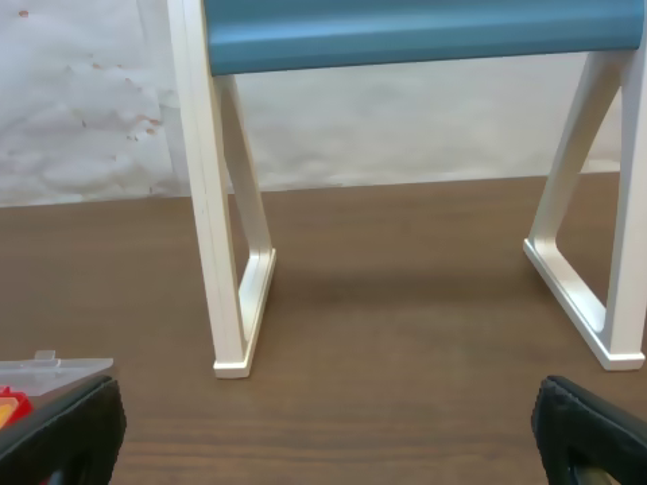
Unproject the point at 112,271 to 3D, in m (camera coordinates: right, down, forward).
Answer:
(-0.226, 0.031, 0.474)

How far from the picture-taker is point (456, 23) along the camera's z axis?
25.7cm

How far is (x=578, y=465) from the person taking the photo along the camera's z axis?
7.7 cm

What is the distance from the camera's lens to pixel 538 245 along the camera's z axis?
1.363ft

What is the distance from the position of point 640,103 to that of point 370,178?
1.230 feet

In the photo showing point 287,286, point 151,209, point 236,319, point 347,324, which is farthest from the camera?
point 151,209

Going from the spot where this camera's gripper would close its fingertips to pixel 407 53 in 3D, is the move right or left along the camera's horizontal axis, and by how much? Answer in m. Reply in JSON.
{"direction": "right", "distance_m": 0.049}

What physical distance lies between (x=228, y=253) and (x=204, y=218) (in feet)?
0.096

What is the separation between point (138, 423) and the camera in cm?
30.0

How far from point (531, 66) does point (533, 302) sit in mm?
323

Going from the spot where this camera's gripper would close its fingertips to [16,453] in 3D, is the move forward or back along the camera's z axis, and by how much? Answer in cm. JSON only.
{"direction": "back", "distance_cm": 2.8}

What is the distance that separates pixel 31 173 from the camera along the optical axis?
626mm

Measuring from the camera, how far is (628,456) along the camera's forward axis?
65 millimetres

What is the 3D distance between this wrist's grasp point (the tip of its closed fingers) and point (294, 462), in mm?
198

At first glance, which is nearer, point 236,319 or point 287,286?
point 236,319

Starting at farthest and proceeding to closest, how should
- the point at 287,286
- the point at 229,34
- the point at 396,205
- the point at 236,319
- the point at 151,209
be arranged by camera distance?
1. the point at 151,209
2. the point at 396,205
3. the point at 287,286
4. the point at 236,319
5. the point at 229,34

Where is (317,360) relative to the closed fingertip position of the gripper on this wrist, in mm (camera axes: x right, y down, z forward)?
(-6, 60, 242)

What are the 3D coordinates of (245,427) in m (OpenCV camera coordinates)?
(-0.051, 0.123, 0.292)

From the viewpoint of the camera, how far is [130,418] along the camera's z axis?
30.5cm

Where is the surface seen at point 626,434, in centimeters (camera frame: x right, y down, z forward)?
(4.7, 3.0, 6.7)

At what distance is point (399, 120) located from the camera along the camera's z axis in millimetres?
576

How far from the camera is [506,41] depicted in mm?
258

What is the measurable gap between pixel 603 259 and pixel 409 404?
0.877ft

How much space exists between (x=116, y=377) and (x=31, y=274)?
0.732ft

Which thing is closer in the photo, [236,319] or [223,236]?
[223,236]

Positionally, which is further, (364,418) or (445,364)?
(445,364)

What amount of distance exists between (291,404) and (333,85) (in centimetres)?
40.3
